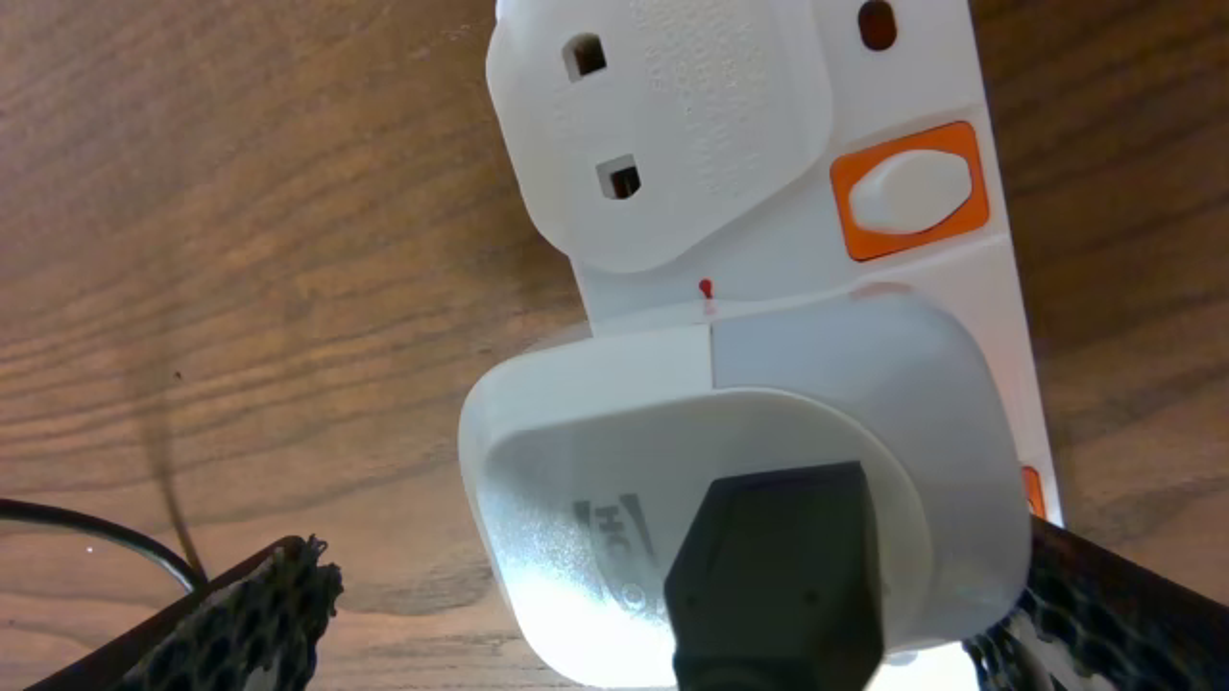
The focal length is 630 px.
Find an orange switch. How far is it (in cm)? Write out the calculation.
Location: (872, 242)
Endpoints: (840, 211), (981, 172)
Size in the image = sqrt((981 - 840)^2 + (211 - 172)^2) = 146 px
True size ≈ 2.1 cm
Depth = focal length * true size / size in the image = 630 * 2.1 / 146 = 9.1 cm
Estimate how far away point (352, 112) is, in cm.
13.5
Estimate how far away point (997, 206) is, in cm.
9.0
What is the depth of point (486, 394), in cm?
8.2
